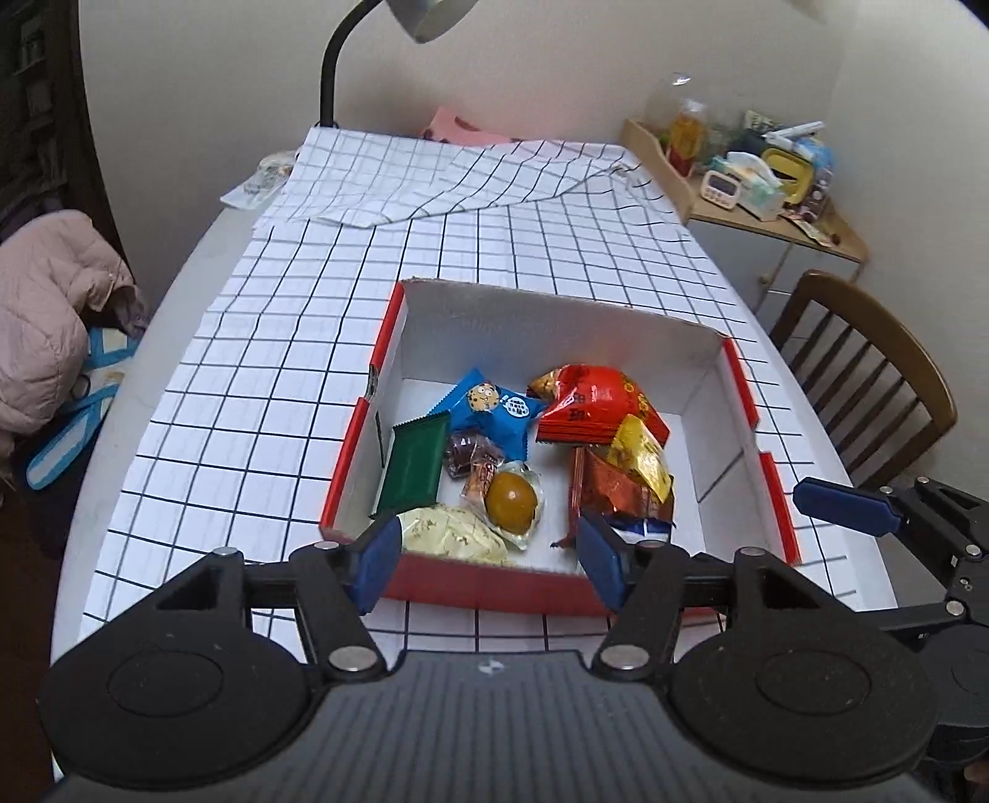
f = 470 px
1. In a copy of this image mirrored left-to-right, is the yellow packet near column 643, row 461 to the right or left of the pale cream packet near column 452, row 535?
Left
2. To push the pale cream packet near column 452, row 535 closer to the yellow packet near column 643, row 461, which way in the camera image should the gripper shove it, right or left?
Right
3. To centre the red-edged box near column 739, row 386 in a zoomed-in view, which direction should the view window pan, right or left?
Right
